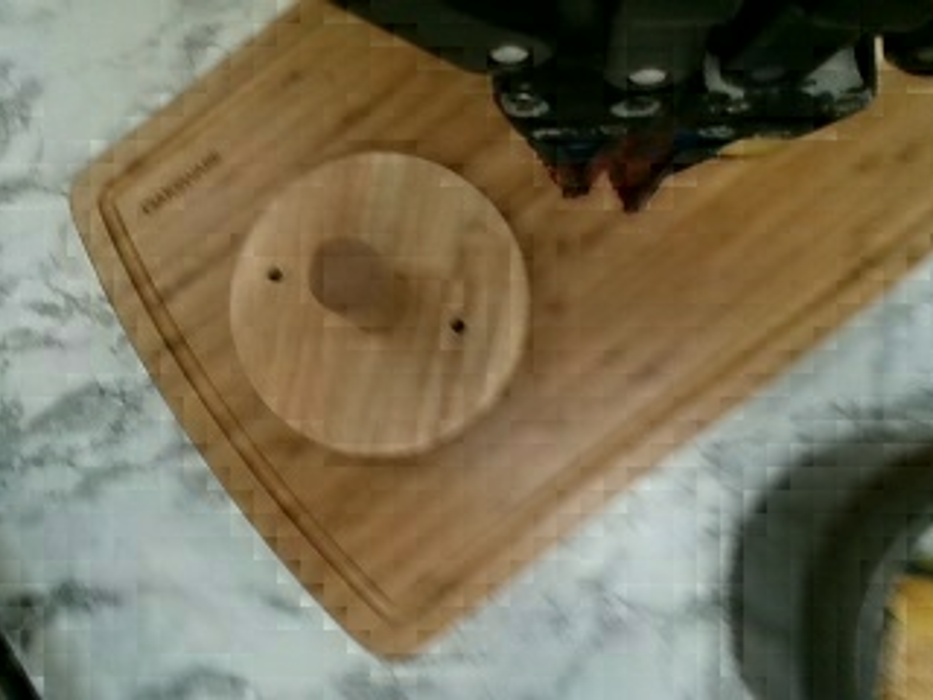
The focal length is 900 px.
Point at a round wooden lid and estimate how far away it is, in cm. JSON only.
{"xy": [380, 284], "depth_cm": 36.1}
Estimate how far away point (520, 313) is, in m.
0.412
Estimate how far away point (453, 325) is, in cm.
41.5
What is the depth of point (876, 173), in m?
0.431
